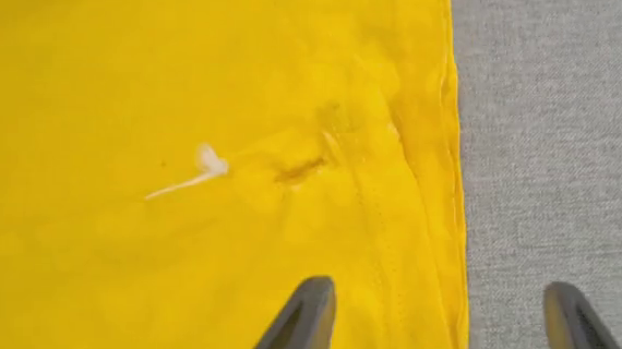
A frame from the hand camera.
### Distance of the garment at (49, 125) from the lens? I need it in metres. Answer in JSON.
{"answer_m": 0.218}

### Does the gap between the lens and pixel (560, 151) exceed 0.3 metres? Answer in JSON.
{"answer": false}

### Work out how far pixel (399, 286) is from the camera's viewpoint. I need it in metres. Answer in JSON.
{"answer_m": 0.149}

### What is the Euclidean distance between pixel (157, 2) and the garment at (49, 125)? I need it in metres. Answer in JSON.
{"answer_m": 0.061}

